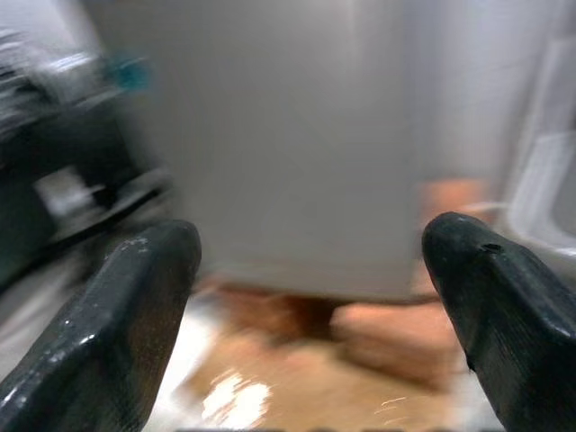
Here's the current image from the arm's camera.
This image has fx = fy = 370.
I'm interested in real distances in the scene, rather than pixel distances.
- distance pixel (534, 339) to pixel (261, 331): 36.2 inches
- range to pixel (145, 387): 2.8 inches
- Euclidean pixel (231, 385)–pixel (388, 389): 14.0 inches
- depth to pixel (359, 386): 32.3 inches
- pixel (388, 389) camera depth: 32.0 inches
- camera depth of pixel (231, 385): 33.4 inches
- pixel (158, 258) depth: 2.9 inches
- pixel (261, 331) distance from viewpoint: 36.7 inches
